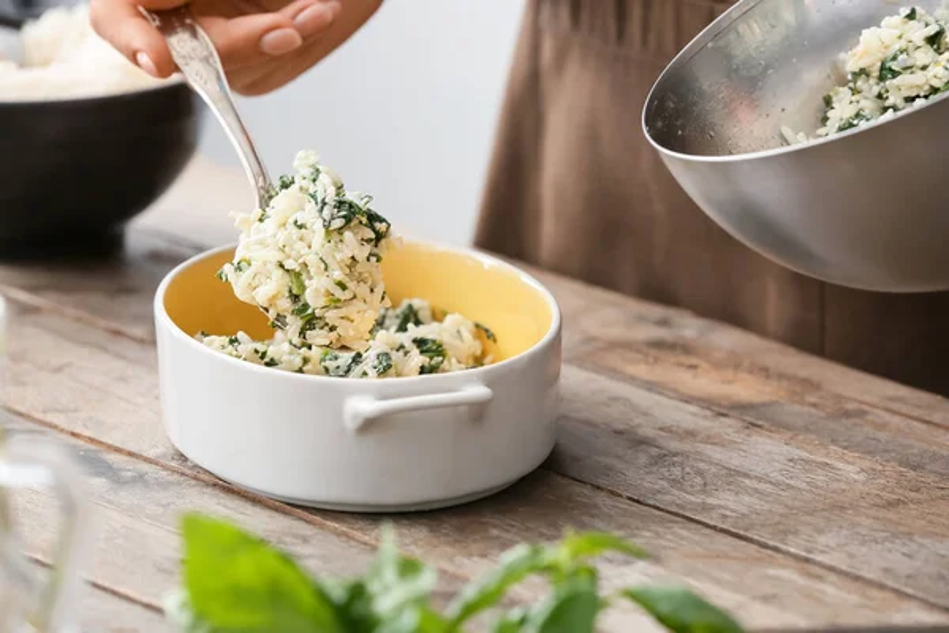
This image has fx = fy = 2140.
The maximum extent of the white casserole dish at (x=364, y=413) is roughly 155 mm.
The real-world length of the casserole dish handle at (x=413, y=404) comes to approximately 57 mm.
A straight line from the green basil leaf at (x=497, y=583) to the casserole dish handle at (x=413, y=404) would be 151 mm long.
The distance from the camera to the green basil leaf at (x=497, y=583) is 671 mm.
